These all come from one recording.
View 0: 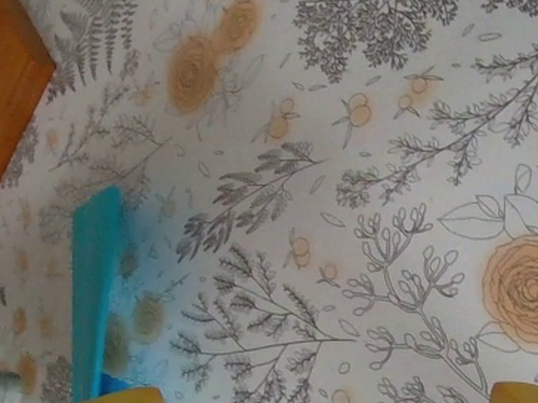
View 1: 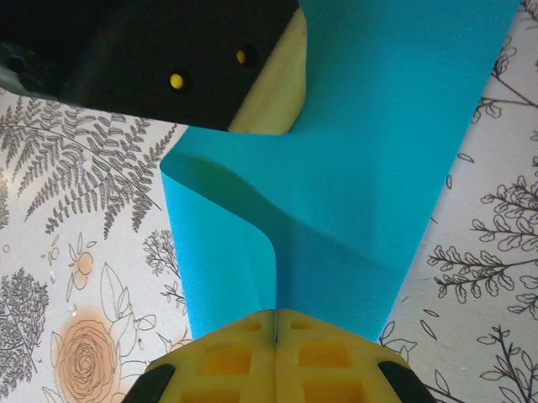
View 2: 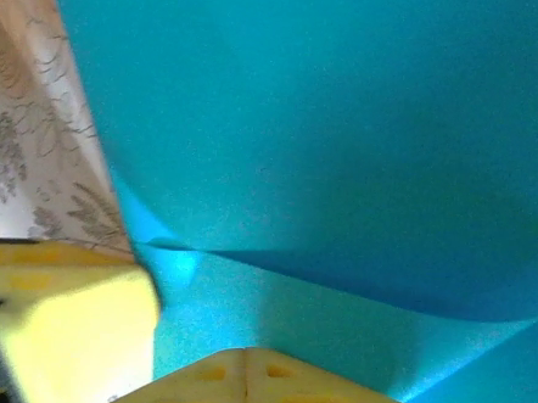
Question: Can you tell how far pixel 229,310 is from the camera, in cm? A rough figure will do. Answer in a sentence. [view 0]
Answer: The camera sees pixel 229,310 at a depth of 30 centimeters.

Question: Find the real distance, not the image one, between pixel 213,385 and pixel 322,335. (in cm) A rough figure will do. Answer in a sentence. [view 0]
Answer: Pixel 322,335 lies at a distance from pixel 213,385 of about 8 centimeters.

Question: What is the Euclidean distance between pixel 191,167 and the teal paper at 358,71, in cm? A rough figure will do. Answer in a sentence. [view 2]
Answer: The distance of pixel 191,167 from the teal paper at 358,71 is about 4 centimeters.

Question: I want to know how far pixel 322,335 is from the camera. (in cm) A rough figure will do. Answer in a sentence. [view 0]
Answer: The range from the camera to pixel 322,335 is 26 centimeters.

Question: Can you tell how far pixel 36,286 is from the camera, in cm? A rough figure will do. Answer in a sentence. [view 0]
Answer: Pixel 36,286 is at a depth of 43 centimeters.

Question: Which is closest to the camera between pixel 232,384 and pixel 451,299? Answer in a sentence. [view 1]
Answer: Of the two, pixel 232,384 and pixel 451,299, the one nearest the camera is pixel 232,384.

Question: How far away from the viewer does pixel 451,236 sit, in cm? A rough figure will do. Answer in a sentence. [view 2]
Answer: The range from the camera to pixel 451,236 is 6 centimeters.

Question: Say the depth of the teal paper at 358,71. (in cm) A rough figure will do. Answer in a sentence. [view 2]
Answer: As far as I can tell, the teal paper at 358,71 is 7 centimeters from the camera.

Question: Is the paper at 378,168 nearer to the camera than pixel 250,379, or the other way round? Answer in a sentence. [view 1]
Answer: Of the two, pixel 250,379 and the paper at 378,168, the one nearest the camera is pixel 250,379.

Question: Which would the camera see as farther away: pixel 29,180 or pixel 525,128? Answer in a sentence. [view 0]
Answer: Comparing how far pixel 29,180 and pixel 525,128 are from the camera, the farther is pixel 29,180.

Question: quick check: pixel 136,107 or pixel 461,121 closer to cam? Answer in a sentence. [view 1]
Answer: When pixel 136,107 and pixel 461,121 are compared by distance to the camera, the closer is pixel 136,107.

